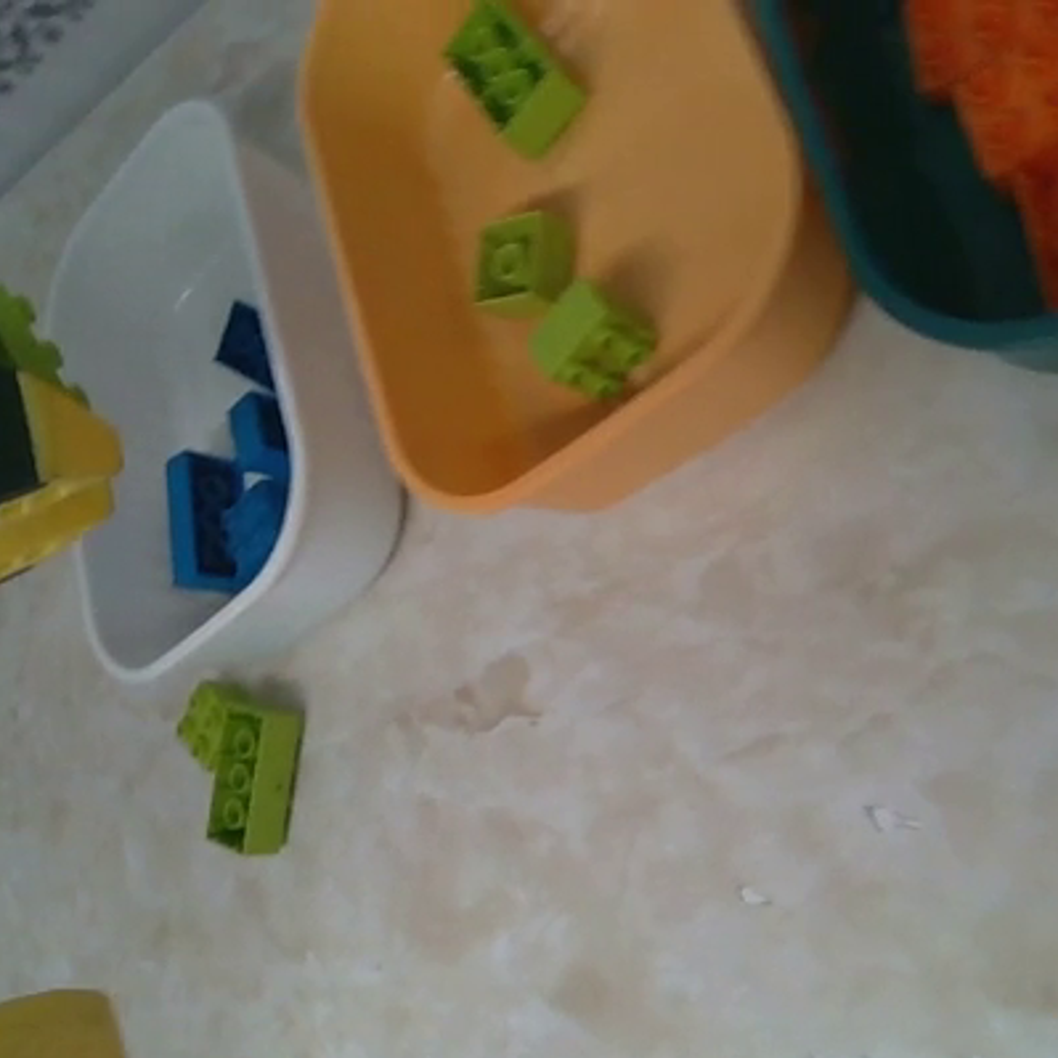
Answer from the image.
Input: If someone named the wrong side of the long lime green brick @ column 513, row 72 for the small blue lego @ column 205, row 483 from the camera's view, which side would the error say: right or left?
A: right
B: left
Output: A: right
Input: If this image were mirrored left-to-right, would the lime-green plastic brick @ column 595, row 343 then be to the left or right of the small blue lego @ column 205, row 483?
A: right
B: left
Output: B: left
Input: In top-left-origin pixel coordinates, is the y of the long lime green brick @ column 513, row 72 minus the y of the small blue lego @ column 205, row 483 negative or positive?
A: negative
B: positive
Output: A: negative
